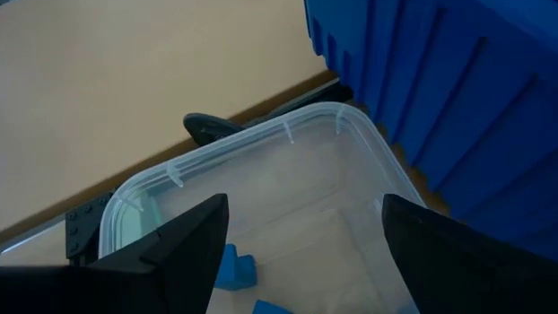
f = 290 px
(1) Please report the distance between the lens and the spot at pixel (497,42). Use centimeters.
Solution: 13.4 cm
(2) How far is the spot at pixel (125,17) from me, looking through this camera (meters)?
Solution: 0.608 m
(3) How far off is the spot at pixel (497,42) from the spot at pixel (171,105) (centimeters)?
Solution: 41.3 cm
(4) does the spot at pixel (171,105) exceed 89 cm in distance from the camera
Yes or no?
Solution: No
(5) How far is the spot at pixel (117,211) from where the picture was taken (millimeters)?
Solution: 194 mm
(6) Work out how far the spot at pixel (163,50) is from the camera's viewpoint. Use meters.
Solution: 0.522 m
